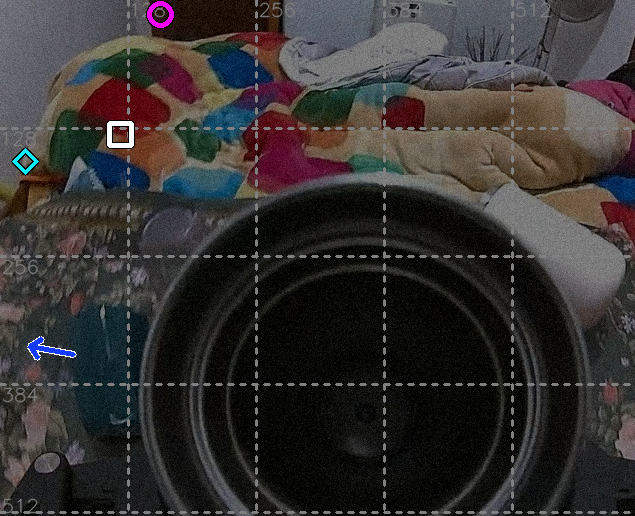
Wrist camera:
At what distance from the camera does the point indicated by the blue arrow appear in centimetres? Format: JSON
{"answer_cm": 33.6}

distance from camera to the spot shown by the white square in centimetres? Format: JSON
{"answer_cm": 60.7}

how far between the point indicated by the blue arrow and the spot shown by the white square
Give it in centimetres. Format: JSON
{"answer_cm": 40.0}

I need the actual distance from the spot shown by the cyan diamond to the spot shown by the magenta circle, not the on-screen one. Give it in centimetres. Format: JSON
{"answer_cm": 216.1}

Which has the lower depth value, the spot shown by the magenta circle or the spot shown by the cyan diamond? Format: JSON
{"answer": "spot shown by the cyan diamond"}

